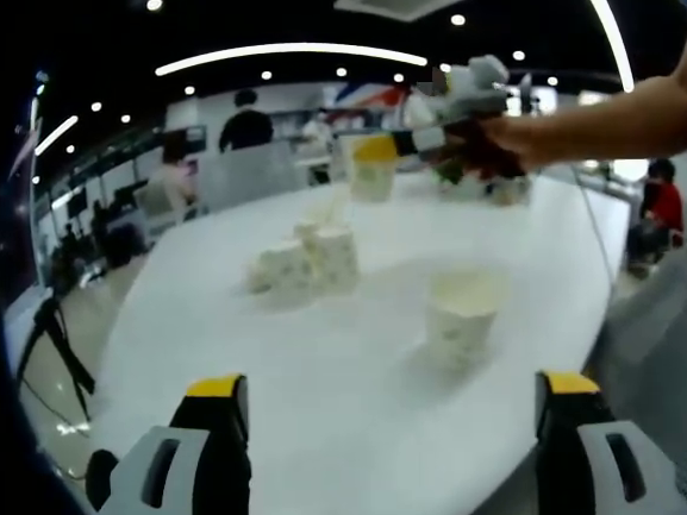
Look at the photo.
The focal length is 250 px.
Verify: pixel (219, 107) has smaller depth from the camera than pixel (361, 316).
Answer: No
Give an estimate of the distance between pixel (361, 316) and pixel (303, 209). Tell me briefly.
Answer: The distance from pixel (361, 316) to pixel (303, 209) is 0.584 m.
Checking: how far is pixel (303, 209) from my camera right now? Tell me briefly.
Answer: Measured from the camera, pixel (303, 209) is 0.821 m away.
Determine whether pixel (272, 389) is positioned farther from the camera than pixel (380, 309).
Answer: No
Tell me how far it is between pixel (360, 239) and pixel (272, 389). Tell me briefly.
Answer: Measured point to point, pixel (360, 239) and pixel (272, 389) are 0.373 m apart.
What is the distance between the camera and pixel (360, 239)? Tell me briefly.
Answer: Along the camera's viewing axis, pixel (360, 239) is 0.535 m out.
